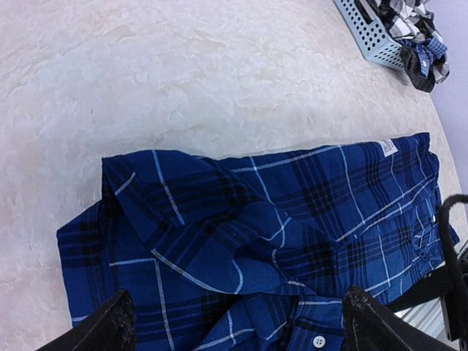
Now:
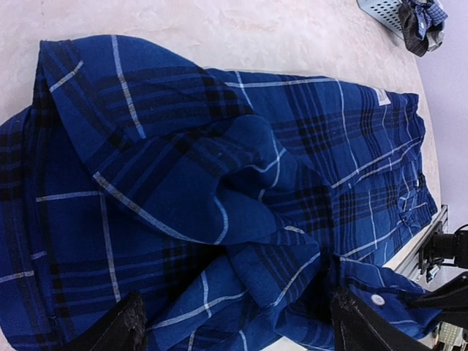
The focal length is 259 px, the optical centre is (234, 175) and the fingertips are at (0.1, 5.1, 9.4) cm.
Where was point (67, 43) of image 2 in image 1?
[121, 158]
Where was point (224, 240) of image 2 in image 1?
[241, 291]
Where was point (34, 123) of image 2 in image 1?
[105, 215]
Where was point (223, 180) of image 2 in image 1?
[238, 250]
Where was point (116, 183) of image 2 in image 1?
[167, 256]
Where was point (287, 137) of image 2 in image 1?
[294, 206]
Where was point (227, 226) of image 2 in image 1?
[242, 282]
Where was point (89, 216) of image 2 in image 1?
[147, 275]
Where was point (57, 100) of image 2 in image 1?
[121, 201]
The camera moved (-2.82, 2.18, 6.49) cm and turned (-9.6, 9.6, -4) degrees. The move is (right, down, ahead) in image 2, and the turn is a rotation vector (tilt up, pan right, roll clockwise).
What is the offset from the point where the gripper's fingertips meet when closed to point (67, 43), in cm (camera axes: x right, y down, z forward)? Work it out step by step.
Match in image 1: (121, 158)
Lens distortion: too large to triangulate
Depth ~ 11.5 cm
Right of the camera ~ -9.7 cm
Down from the camera ~ -7.7 cm
From the fingertips = (right, down, depth) - fingertips = (-9.7, -7.7, 11.5) - (0.1, 5.1, 9.4) = (-9.8, -12.8, 2.1) cm
Would the fingertips close on that exact spot? no
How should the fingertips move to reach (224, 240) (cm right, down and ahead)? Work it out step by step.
Match in image 1: (241, 291)
Lens distortion: small
With the camera's turn undone = (241, 291) rotated by (9.6, -9.6, 4) degrees = (192, 242)
Parallax in x = 192 - 224 = -32 px
Pixels from centre = 192 - 234 = -42 px
Depth = (focal length * move right - pixels from centre * move ahead) / parallax = (259 * (-2.82) - (-42) * 6.49) / (-32) = (-730.38 - (-272.58)) / (-32) = -457.8 / (-32) = 14.3 cm
Right of the camera = (x - centre x) * depth / focal length = (224 - 234) * 14.3 / 259 = -0.6 cm
Down from the camera = (y - centre y) * depth / focal length = (240 - 175) * 14.3 / 259 = 3.6 cm
From the fingertips = (right, down, depth) - fingertips = (-0.6, 3.6, 14.3) - (0.1, 5.1, 9.4) = (-0.7, -1.5, 4.9) cm
Would the fingertips close on that exact spot? no
